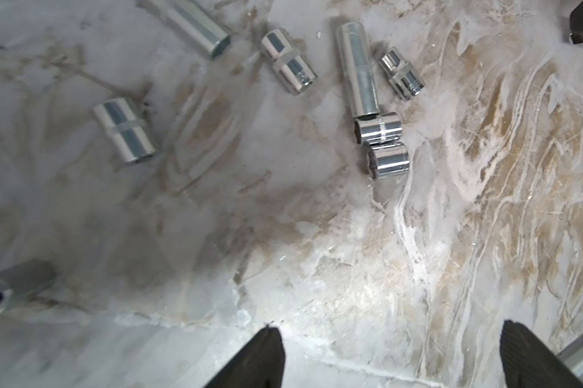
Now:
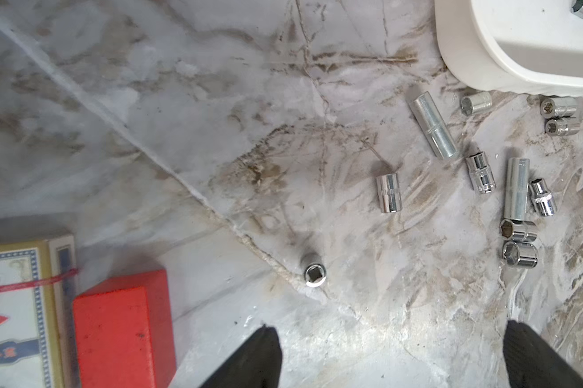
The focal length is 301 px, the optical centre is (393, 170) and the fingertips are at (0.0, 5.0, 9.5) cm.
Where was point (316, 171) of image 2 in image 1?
out of view
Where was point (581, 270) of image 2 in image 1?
[489, 156]
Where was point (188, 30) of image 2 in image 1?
out of view
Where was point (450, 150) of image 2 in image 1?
[207, 37]
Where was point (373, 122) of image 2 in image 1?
[65, 28]
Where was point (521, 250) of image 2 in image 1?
[382, 154]
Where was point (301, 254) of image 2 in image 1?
[4, 268]
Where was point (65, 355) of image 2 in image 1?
out of view
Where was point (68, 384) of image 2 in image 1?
out of view
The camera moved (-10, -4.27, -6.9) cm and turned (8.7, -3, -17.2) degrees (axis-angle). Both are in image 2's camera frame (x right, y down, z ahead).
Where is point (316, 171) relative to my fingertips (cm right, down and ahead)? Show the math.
In image 1: out of view, so can't triangulate
Depth by eye: about 20.2 cm
Right of the camera = (x - centre x) * depth / focal length = (316 - 393) * 20.2 / 301 = -5.2 cm
Down from the camera = (y - centre y) * depth / focal length = (171 - 170) * 20.2 / 301 = 0.1 cm
Offset = (right, down, depth) - fingertips = (-5.2, 0.1, 20.2) - (0.0, 5.0, 9.5) = (-5.2, -4.9, 10.7) cm
If I closed now, would that point be between the fingertips? no
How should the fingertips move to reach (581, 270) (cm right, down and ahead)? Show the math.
In image 1: (489, 156)
Lens distortion: small
With the camera's turn undone = (489, 156) rotated by (-8.7, 3, 17.2) degrees = (501, 234)
Disparity in x = 501 - 581 = -80 px
Pixels from centre = 501 - 393 = 108 px
Depth = (focal length * move right - pixels from centre * move ahead) / disparity = (301 * (-10) - 108 * (-6.9)) / (-80) = (-3010 - (-745.2)) / (-80) = -2264.8 / (-80) = 28.3 cm
Right of the camera: about 17.8 cm
Down from the camera: about 8.8 cm
Offset = (right, down, depth) - fingertips = (17.8, 8.8, 28.3) - (0.0, 5.0, 9.5) = (17.8, 3.8, 18.8) cm
If I closed now, would that point be between the fingertips? no
